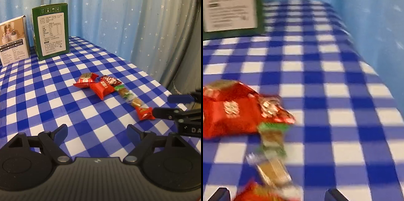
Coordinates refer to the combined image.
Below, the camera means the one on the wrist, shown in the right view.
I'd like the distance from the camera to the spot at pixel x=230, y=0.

46.1 centimeters.

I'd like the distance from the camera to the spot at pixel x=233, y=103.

28.2 centimeters.

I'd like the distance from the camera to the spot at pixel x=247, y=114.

28.2 centimeters.

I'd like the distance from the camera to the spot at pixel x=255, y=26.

49.3 centimeters.

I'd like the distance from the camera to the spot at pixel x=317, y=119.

30.4 centimeters.

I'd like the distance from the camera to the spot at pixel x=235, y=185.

22.8 centimeters.

